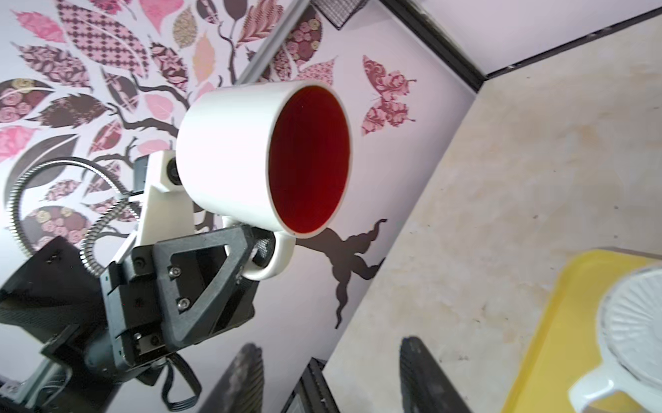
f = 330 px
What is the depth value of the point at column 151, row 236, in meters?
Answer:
roughly 0.262 meters
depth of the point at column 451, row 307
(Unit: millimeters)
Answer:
roughly 502 millimeters
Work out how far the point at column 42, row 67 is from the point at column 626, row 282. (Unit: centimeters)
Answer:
roughly 86.2 centimeters
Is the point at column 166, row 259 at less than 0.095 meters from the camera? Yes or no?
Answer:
no
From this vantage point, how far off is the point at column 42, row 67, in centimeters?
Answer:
roughly 58.6 centimeters
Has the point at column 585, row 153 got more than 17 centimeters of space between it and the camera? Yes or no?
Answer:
yes
